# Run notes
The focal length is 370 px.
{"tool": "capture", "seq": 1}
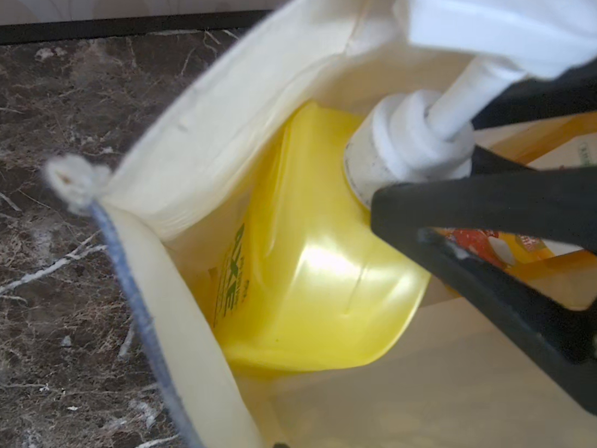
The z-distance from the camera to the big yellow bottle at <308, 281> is 5.0 in.
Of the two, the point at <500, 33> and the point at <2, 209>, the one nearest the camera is the point at <500, 33>.
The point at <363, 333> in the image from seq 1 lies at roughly 5.5 in from the camera.
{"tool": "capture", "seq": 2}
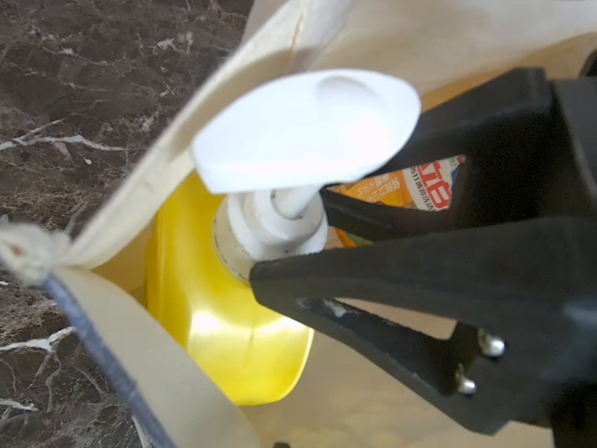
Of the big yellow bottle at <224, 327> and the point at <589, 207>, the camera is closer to the point at <589, 207>.
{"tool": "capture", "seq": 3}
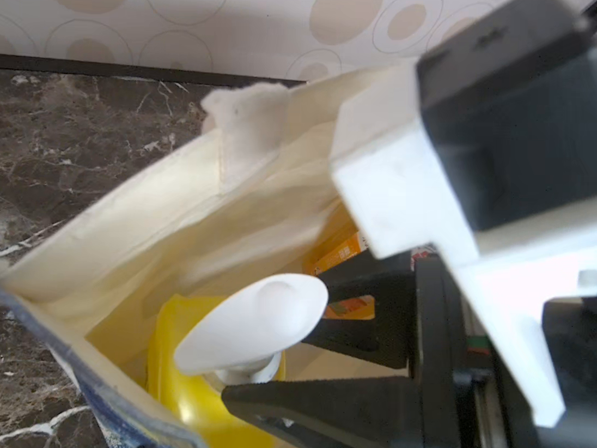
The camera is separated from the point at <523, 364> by 3.9 in.
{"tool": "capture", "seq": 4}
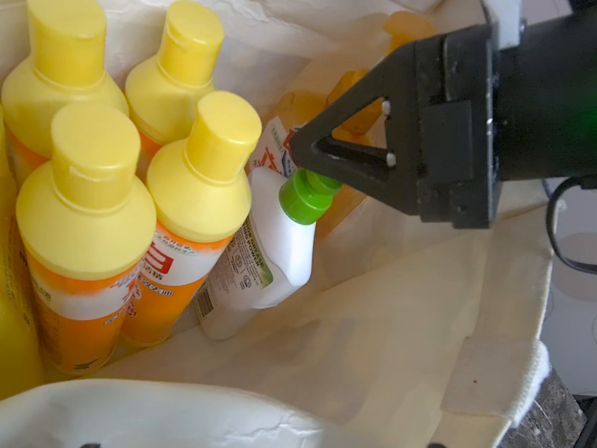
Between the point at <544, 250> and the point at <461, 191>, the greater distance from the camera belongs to the point at <544, 250>.
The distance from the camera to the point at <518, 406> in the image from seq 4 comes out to 6.3 in.
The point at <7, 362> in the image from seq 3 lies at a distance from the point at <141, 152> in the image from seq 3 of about 9.8 in.
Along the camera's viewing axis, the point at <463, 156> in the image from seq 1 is 4.4 in out.
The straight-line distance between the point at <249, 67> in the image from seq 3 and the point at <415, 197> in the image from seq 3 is 21.9 in.
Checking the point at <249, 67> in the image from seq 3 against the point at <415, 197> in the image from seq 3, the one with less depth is the point at <415, 197> in the image from seq 3.
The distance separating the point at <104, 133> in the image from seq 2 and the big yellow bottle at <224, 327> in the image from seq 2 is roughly 11.3 in.
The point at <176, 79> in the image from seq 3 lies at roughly 19.8 in from the camera.
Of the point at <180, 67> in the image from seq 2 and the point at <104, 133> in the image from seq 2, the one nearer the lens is the point at <104, 133> in the image from seq 2.
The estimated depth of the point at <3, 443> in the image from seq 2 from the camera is 9.6 in.
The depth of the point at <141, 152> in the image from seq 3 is 17.1 in.
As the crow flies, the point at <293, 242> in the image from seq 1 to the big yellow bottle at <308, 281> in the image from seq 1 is 0.6 in.
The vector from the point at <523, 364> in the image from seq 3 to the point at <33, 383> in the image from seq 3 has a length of 14.7 in.
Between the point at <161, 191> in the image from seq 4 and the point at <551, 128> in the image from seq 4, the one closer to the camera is the point at <551, 128> in the image from seq 4.
